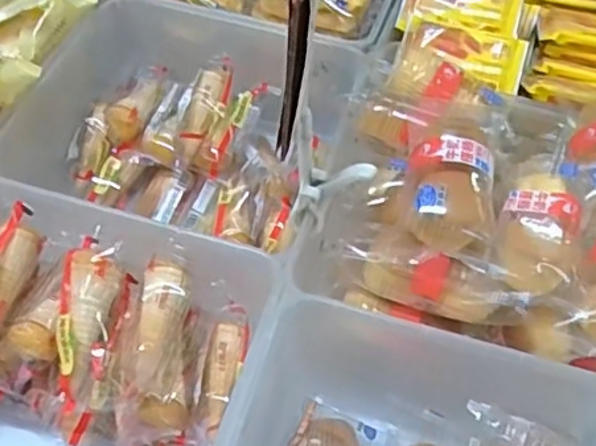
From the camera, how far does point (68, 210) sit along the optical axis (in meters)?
0.655

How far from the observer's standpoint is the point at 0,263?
58.3cm

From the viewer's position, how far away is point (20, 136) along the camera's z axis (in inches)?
29.04

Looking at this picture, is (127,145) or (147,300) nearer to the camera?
(147,300)

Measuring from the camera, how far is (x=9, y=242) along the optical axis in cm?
59.5

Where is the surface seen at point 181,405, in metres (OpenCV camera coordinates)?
(-0.089, 0.141, 0.563)

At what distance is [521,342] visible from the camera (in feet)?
1.994

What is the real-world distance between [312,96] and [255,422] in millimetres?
400

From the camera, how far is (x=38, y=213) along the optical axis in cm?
63.7

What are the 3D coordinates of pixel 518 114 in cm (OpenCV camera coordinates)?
(22.2, -11.0, 74.8)

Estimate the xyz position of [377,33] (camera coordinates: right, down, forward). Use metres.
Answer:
(0.088, -0.211, 0.820)

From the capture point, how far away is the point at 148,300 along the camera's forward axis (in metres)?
0.564

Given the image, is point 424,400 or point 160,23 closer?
point 424,400

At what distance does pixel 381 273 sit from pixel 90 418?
0.260 metres

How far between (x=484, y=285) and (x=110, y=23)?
0.526 meters

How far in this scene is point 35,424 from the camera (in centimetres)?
61.4

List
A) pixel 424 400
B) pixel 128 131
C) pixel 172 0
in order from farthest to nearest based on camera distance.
pixel 172 0 > pixel 128 131 > pixel 424 400

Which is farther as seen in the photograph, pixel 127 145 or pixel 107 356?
pixel 127 145

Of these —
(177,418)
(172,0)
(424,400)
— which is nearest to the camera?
(177,418)

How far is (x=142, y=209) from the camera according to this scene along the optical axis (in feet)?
2.628

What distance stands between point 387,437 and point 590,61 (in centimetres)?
48.7

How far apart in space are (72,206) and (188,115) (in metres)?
0.178

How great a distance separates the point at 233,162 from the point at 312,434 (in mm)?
338
